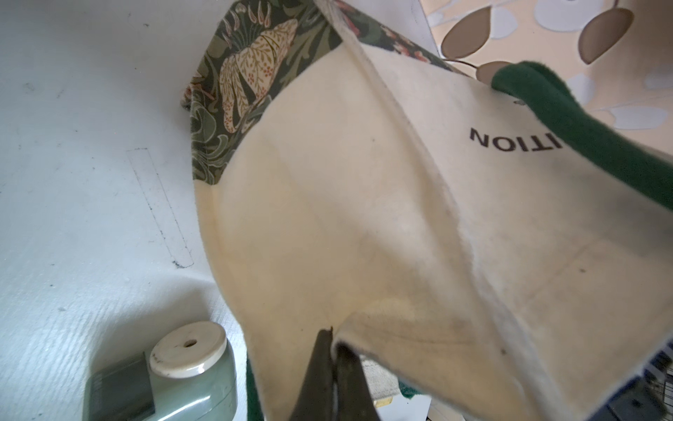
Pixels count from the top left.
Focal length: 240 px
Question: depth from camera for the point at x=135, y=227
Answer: About 0.165 metres

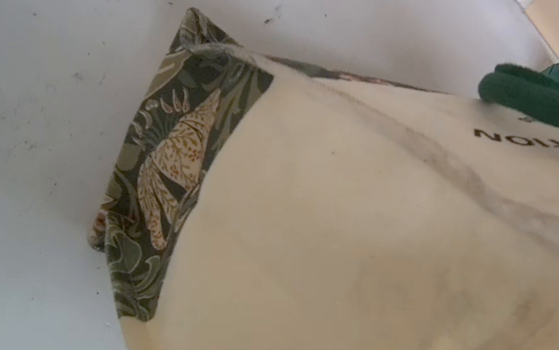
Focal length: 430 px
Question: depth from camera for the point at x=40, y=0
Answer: About 0.252 metres

